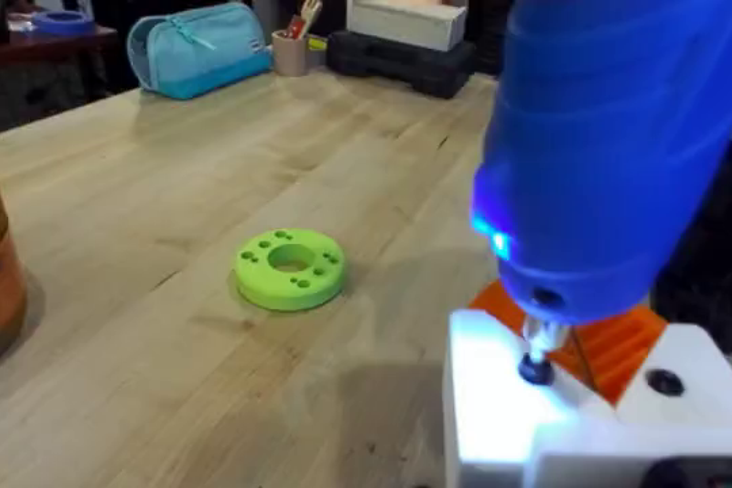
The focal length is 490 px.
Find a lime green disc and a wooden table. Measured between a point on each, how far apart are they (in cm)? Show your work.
Lime green disc: at (292, 266), depth ≈ 41.3 cm
Wooden table: at (202, 178), depth ≈ 51.8 cm
Difference across the image ≈ 15.1 cm
Depth difference = 51.8 − 41.3 = 10.5 cm
Straight-line distance = √(difference across the image² + depth difference²) = √(15.1² + 10.5²) = 18.4 cm
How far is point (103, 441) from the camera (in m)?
0.28
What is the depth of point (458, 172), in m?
0.61
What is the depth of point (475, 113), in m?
0.79
